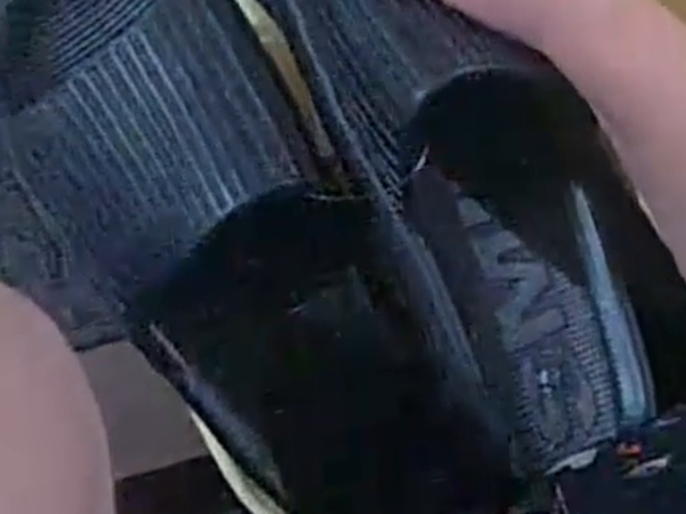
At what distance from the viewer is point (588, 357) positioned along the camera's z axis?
403 mm

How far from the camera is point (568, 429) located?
392mm

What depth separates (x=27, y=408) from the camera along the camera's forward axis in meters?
0.26

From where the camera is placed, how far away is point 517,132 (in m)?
0.41

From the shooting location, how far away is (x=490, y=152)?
1.331 ft

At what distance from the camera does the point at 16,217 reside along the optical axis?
1.685 ft

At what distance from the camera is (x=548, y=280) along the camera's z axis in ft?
1.33

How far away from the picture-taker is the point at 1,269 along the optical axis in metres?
0.51

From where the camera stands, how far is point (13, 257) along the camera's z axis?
0.51 meters
